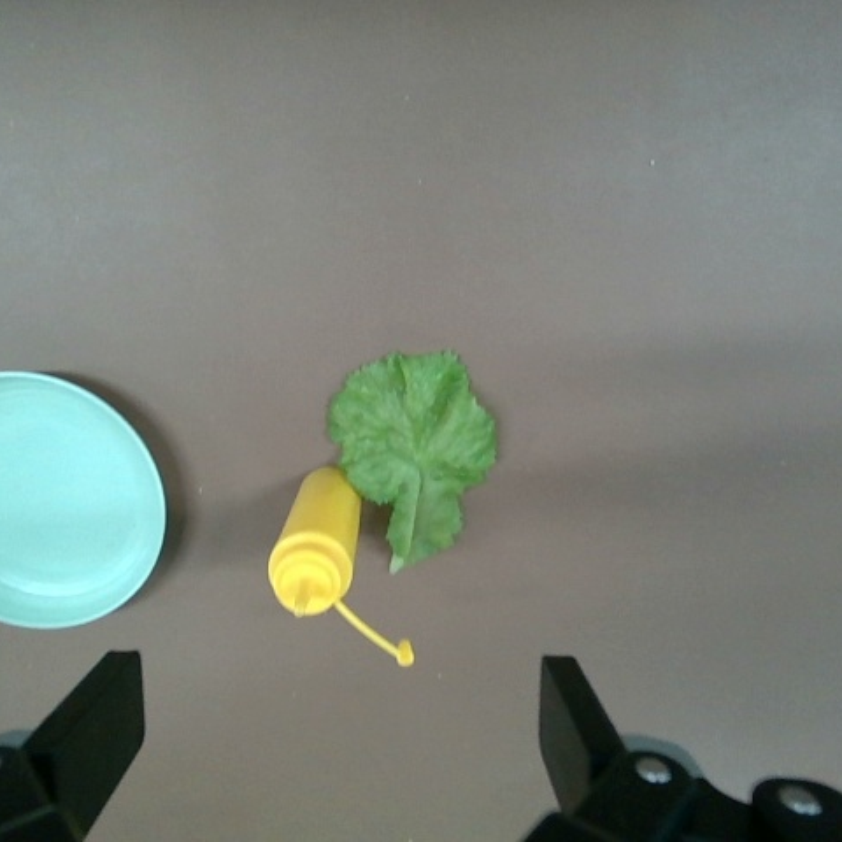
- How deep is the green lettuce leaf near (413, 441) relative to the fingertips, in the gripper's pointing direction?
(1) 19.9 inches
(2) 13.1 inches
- 2
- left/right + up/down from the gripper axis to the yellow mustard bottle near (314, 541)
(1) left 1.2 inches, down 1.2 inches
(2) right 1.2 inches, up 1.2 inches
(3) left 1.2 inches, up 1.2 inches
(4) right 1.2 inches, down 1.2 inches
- 1
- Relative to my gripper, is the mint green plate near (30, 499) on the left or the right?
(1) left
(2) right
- 1
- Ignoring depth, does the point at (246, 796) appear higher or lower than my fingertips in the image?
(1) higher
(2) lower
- 2
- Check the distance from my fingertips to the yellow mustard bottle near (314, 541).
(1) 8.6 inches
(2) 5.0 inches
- 1
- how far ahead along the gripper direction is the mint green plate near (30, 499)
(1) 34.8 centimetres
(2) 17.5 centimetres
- 1
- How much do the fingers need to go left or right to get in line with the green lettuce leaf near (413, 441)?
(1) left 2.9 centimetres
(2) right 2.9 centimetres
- 2
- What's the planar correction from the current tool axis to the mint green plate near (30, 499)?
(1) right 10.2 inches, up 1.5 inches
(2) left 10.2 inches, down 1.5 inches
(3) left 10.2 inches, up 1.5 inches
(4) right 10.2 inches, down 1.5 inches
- 2
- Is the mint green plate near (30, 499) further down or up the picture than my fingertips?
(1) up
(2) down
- 1
